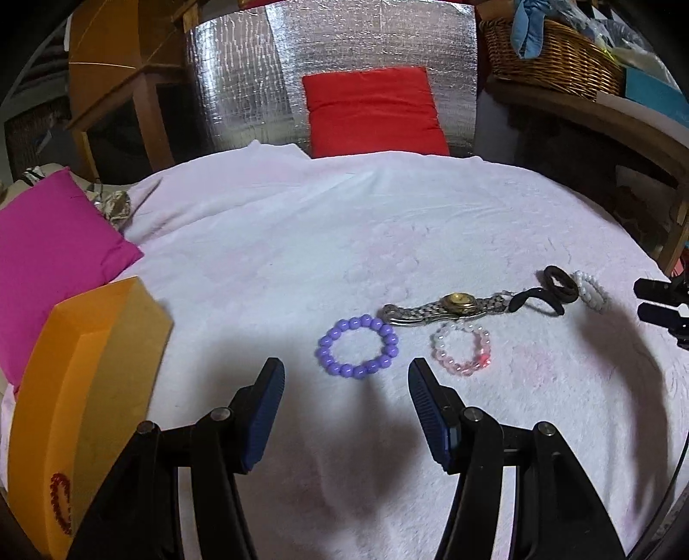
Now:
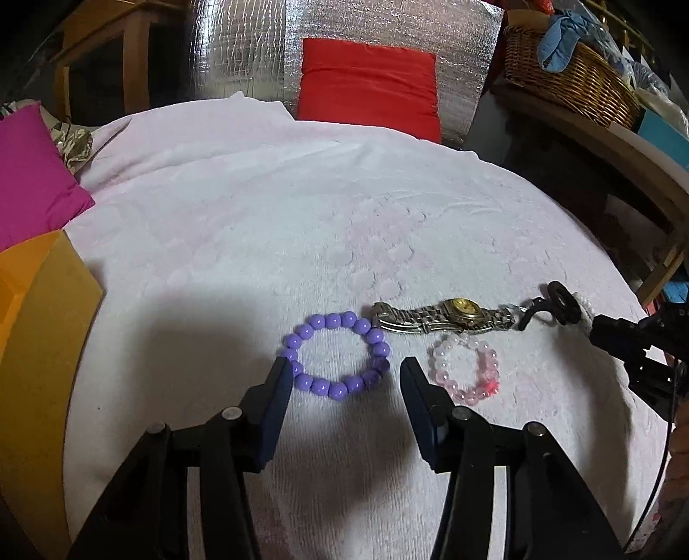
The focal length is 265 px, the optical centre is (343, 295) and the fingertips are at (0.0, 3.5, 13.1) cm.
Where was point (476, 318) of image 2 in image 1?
[470, 306]
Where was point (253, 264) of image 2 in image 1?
[291, 290]
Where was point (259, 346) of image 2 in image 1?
[301, 349]
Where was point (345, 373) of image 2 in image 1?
[366, 359]
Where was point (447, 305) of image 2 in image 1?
[445, 300]
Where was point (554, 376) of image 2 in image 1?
[553, 348]
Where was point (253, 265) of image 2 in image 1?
[291, 290]
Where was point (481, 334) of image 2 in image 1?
[476, 319]
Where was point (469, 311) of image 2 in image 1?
[464, 301]
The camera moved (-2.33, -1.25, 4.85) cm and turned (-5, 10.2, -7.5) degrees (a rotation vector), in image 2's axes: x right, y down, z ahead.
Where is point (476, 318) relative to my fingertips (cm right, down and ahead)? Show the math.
Match in image 1: (470, 306)
Lens distortion: small
Corrected for the turn = (470, 306) rotated by (5, -10.2, 7.5) degrees = (415, 295)
Shift in x = 415 - 476 = -61 px
Pixels from centre = 415 - 343 = 72 px
Depth = (focal length * move right - pixels from centre * move ahead) / shift = (265 * (-2.33) - 72 * 4.85) / (-61) = (-617.45 - 349.2) / (-61) = -966.65 / (-61) = 15.8 cm
Right of the camera ≈ 8.7 cm
Down from the camera ≈ 1.5 cm
Offset = (right, down, depth) - fingertips = (8.7, 1.5, 15.8) - (0.0, 3.5, 13.1) = (8.7, -2.0, 2.7) cm
Is that point where the fingertips would close? no
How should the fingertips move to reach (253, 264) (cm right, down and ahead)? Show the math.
Match in image 1: (291, 290)
Lens distortion: too large to triangulate
Estimated depth ≈ 18.2 cm
Right of the camera ≈ -6.5 cm
Down from the camera ≈ -2.2 cm
Offset = (right, down, depth) - fingertips = (-6.5, -2.2, 18.2) - (0.0, 3.5, 13.1) = (-6.5, -5.7, 5.1) cm
Is that point where the fingertips would close? no
